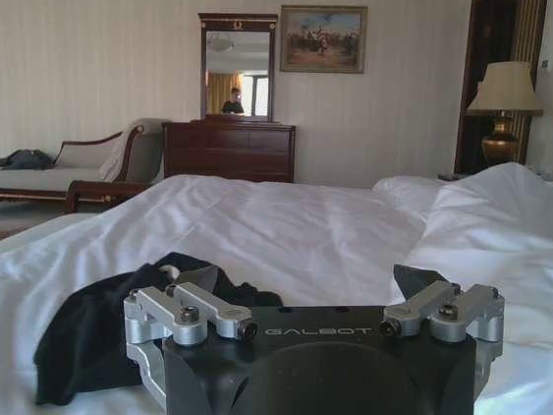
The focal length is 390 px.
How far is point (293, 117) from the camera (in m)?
3.80
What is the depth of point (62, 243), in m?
0.88
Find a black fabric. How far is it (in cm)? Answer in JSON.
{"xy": [23, 158], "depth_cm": 361.6}
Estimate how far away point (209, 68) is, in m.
3.73
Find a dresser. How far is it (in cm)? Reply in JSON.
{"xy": [230, 149], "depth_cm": 338.5}
